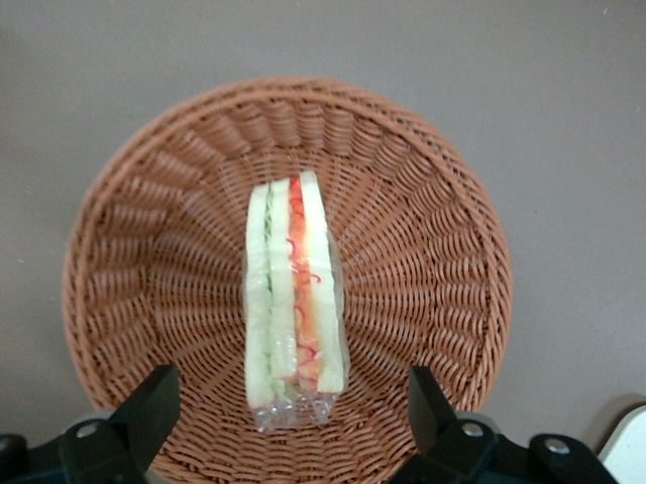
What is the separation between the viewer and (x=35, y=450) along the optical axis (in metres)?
0.104

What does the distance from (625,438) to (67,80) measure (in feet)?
1.744

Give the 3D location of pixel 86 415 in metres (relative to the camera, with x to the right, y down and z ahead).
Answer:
(-0.193, 0.136, 0.313)

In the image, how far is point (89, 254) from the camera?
249 mm

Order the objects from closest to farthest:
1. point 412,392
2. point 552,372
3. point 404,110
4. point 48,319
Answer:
point 412,392
point 404,110
point 48,319
point 552,372

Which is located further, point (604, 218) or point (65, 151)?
point (604, 218)

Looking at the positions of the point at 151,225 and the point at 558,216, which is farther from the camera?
the point at 558,216

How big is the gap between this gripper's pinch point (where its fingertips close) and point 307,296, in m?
0.048

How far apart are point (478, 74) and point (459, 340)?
20.3cm

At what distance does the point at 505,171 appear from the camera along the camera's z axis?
31.0 cm

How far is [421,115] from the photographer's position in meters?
0.301

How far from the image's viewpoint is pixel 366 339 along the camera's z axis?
0.298 m

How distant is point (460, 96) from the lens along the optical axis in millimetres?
301

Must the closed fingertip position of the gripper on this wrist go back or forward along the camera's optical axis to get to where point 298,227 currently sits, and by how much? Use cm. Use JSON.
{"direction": "forward", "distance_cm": 6.1}

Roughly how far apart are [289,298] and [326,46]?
20.0 cm

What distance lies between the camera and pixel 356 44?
0.294m

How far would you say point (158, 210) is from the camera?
28.0 centimetres

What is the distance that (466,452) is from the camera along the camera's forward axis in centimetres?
9.5

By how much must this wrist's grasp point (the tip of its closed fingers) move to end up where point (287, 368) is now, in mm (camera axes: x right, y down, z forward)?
(-6, 6, 24)

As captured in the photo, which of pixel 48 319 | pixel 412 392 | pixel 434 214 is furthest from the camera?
pixel 48 319

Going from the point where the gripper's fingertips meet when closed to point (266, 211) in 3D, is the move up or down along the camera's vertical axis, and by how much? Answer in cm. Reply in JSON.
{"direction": "up", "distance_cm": 7.4}

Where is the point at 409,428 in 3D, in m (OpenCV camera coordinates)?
(0.061, 0.133, 0.286)

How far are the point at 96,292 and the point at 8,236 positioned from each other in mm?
103

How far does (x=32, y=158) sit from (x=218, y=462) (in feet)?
0.863

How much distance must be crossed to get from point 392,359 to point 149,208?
21.1 cm

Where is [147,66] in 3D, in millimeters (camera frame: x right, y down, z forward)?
(-132, -134, 288)

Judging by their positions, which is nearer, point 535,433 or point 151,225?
point 151,225
